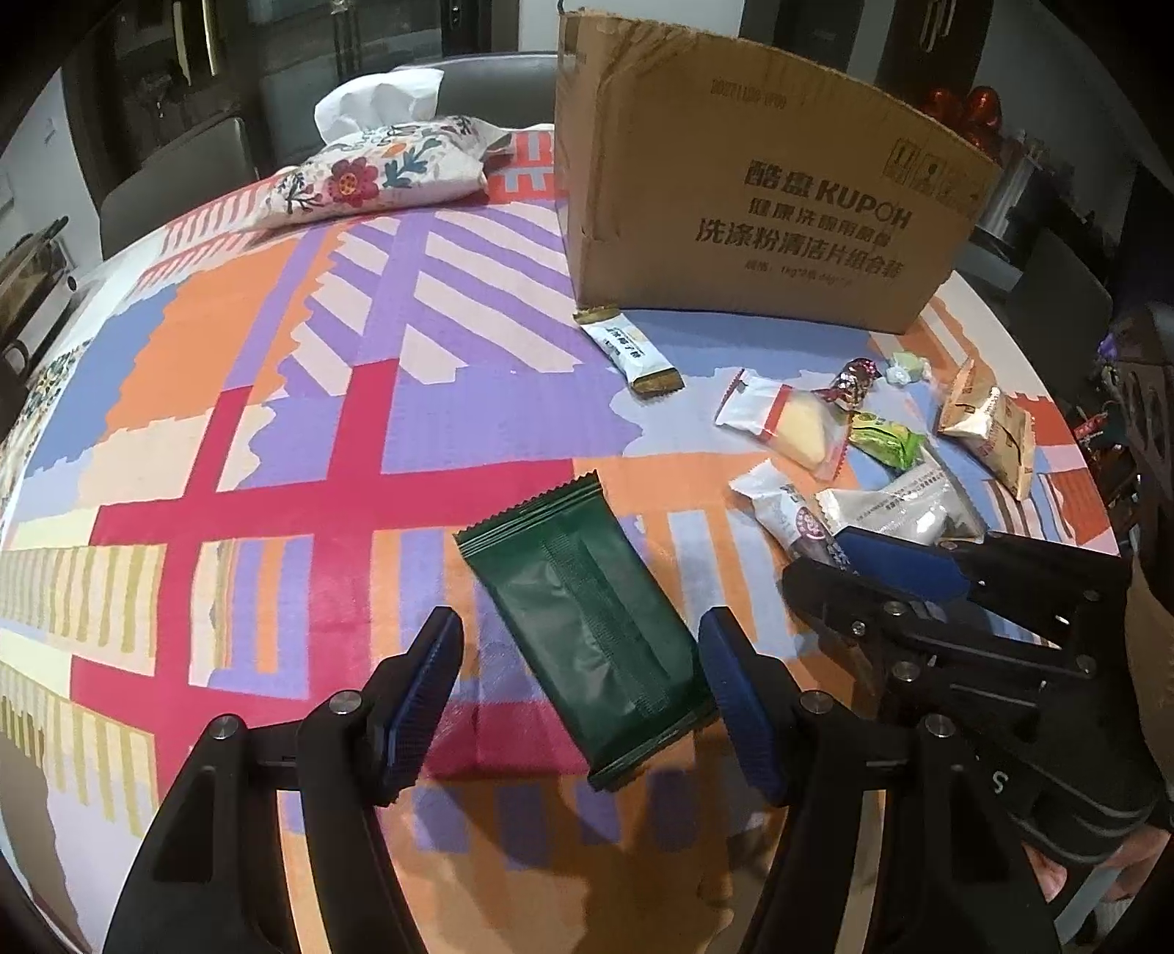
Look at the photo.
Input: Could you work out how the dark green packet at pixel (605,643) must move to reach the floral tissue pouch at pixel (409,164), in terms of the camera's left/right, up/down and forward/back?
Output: left: 5.2 inches, up: 11.3 inches, forward: 4.5 inches
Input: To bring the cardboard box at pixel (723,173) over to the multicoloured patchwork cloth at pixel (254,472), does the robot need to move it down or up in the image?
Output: down
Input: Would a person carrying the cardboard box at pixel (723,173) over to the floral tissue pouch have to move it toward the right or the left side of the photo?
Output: left
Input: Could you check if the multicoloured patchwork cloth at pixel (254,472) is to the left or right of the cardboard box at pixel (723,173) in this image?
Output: left
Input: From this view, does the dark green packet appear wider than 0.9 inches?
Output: yes
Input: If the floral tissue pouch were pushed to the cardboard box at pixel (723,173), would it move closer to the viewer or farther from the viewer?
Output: closer
